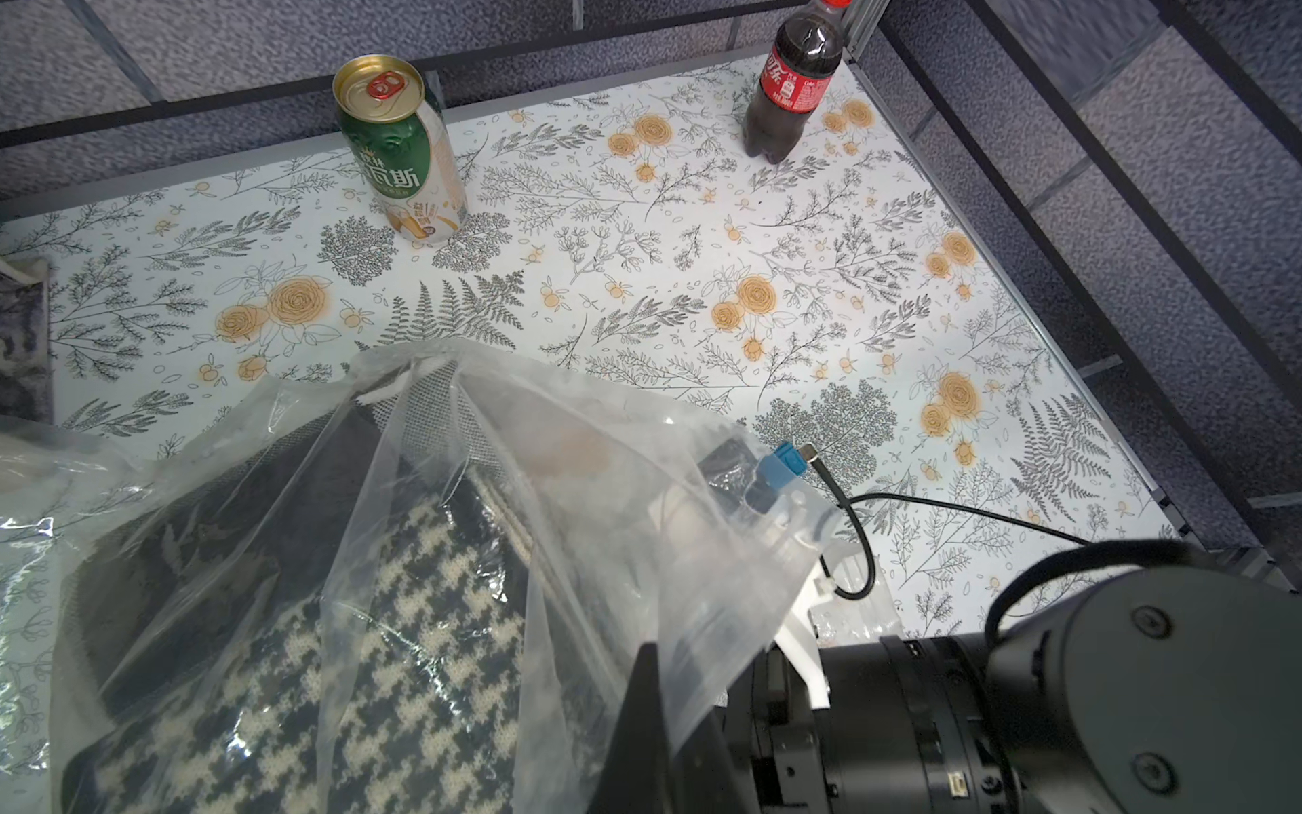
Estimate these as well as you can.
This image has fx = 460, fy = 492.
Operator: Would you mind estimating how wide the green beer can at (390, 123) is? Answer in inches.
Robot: 2.4 inches.
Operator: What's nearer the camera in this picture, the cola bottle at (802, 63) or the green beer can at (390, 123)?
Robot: The green beer can.
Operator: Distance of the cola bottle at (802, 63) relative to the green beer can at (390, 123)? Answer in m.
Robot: 0.336 meters.
